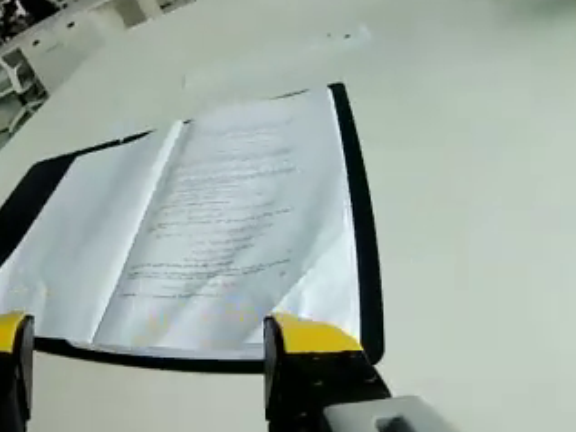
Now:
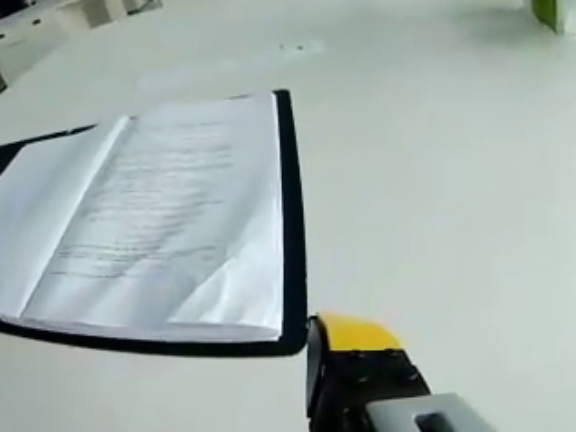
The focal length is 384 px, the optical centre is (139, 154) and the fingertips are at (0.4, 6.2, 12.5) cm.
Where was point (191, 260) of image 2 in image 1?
[266, 276]
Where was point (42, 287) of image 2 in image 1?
[113, 310]
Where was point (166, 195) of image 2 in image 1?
[231, 205]
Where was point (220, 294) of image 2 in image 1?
[299, 311]
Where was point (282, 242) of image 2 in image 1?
[355, 252]
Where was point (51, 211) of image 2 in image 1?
[114, 228]
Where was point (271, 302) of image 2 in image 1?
[349, 316]
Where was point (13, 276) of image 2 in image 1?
[81, 300]
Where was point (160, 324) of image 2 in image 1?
[239, 344]
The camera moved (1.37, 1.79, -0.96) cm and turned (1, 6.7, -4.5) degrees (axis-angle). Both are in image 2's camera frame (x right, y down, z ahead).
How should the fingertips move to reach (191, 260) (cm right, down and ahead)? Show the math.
In image 1: (266, 276)
Lens distortion: too large to triangulate
Depth ≈ 25.3 cm
Right of the camera ≈ 3.6 cm
Down from the camera ≈ 7.2 cm
From the fingertips = (right, down, depth) − fingertips = (3.6, 7.2, 25.3) − (0.4, 6.2, 12.5) = (3.2, 1.0, 12.8) cm
Between the fingers? no
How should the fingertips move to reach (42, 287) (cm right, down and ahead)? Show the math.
In image 1: (113, 310)
Lens distortion: small
With the camera's turn undone = (113, 310) rotated by (-1, -6.7, 4.5) degrees = (54, 316)
Shift in y = 316 − 287 = 29 px
Pixels from centre = 316 − 154 = 162 px
Depth = (focal length × move down − pixels from centre × move ahead) / shift = (384 × 1.79 − 162 × (-0.96)) / 29 = (687.36 − (-155.52)) / 29 = 842.88 / 29 = 29.1 cm
Right of the camera ≈ -7.8 cm
Down from the camera ≈ 10.8 cm
From the fingertips = (right, down, depth) − fingertips = (-7.8, 10.8, 29.1) − (0.4, 6.2, 12.5) = (-8.2, 4.6, 16.6) cm
Between the fingers? no
